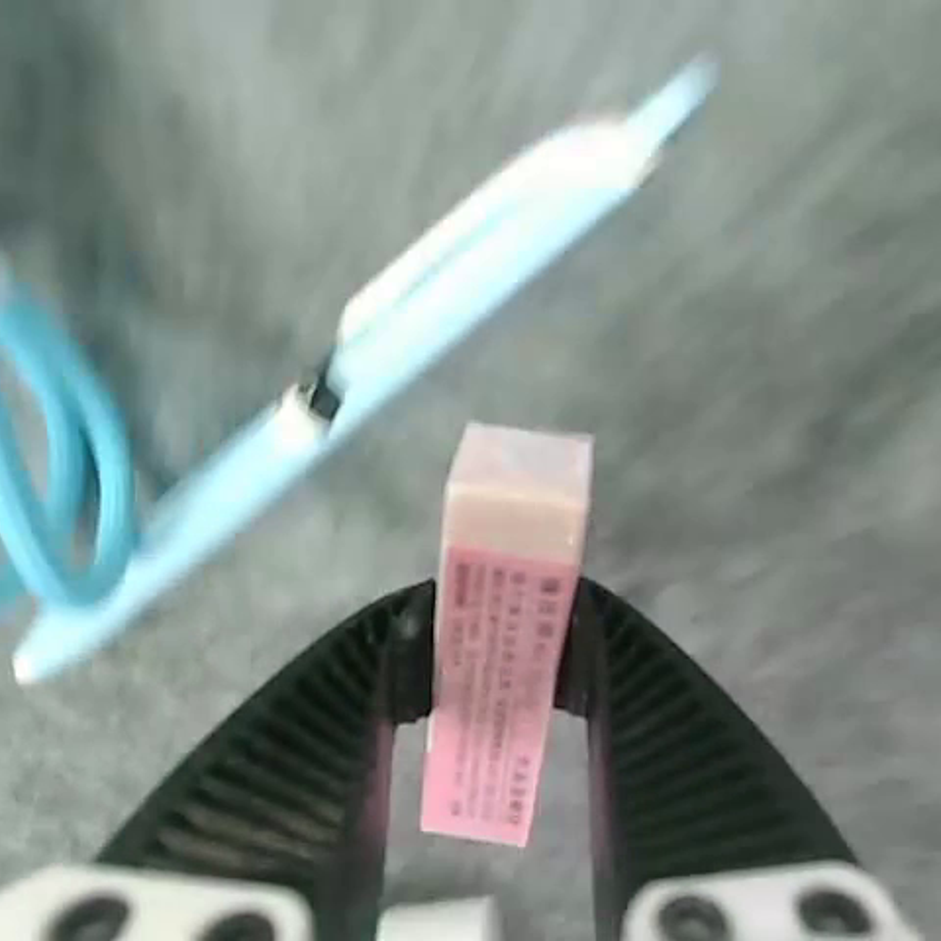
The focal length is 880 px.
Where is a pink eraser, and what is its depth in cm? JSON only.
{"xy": [504, 628], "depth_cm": 11.7}
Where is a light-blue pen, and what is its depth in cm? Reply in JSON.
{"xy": [398, 375], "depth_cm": 13.9}
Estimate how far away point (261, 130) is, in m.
0.13
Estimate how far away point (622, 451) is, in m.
0.15
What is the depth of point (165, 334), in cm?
14.4
